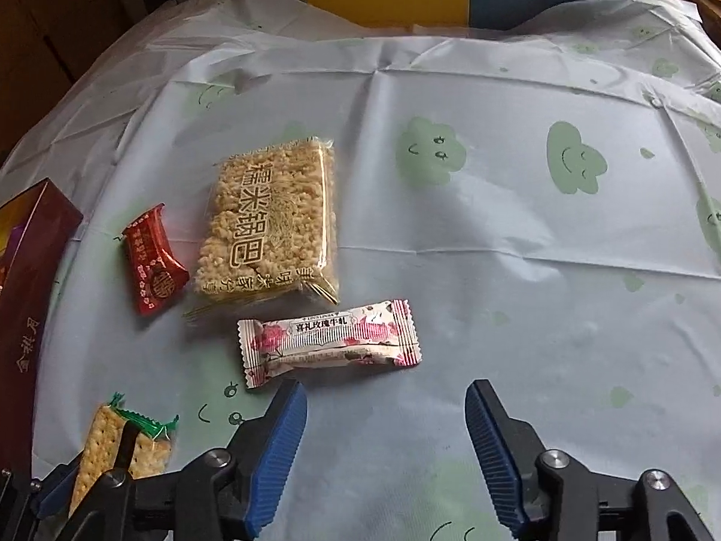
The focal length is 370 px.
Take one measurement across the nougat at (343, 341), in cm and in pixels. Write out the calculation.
Real size ≈ 8.4 cm
Edges: (241, 355), (416, 331)
Size in the image = √((416 − 241)² + (355 − 331)²) = 177 px
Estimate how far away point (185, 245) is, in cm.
20.5
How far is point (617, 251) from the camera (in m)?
0.178
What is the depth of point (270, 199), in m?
0.189
